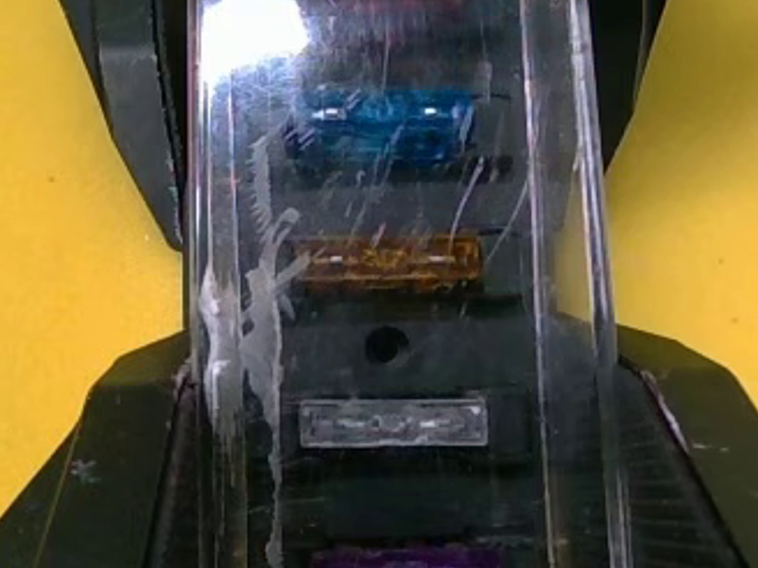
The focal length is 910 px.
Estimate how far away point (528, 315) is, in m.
0.087
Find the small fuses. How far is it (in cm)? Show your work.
Pixel: (394, 426)
Opposite edges: (299, 425), (486, 422)
Apparent size = √((486 − 299)² + (425 − 422)²) = 187 px
Actual size ≈ 1.8 cm
Distance = focal length × actual size ÷ apparent size = 910 × 1.8 ÷ 187 = 8.8 cm
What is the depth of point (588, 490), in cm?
8.3
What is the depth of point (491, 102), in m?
0.091
